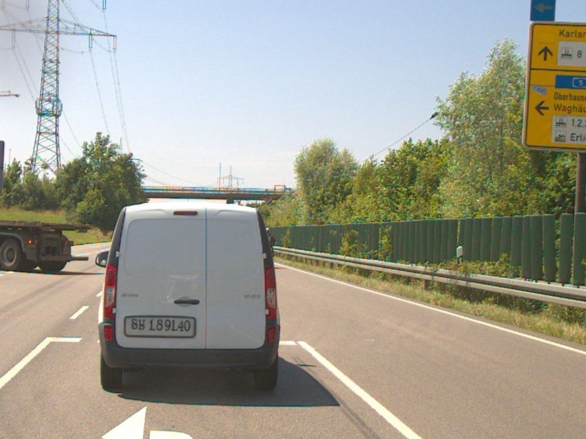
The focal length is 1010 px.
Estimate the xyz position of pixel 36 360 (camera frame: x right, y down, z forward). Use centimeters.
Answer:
(-302, 159, 1173)

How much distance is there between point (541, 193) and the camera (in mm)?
26428

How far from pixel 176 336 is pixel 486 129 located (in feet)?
76.0

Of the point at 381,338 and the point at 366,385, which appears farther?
the point at 381,338

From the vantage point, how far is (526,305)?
20217 mm

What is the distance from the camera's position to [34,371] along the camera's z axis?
10869mm

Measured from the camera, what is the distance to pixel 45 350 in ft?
41.5

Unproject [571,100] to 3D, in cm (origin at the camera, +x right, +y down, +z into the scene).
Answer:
(569, -233, 2151)

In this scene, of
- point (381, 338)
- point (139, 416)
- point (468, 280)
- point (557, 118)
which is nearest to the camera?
point (139, 416)

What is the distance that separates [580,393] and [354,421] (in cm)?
302

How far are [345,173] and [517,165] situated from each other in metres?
36.8

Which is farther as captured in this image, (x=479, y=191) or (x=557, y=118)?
(x=479, y=191)

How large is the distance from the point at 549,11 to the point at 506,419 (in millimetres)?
14592

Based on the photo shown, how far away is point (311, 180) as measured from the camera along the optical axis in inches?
2570

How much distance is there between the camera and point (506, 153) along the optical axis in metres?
32.2

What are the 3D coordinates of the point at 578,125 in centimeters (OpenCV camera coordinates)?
(583, -184, 2151)

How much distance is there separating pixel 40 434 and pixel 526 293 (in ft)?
45.3

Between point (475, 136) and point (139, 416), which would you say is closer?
point (139, 416)

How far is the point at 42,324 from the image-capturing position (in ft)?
52.7

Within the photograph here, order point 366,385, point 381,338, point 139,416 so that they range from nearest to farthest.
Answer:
point 139,416 → point 366,385 → point 381,338

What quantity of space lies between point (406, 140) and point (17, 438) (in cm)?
3630

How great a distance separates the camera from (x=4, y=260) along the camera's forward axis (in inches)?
1385

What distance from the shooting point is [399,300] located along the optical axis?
24071mm
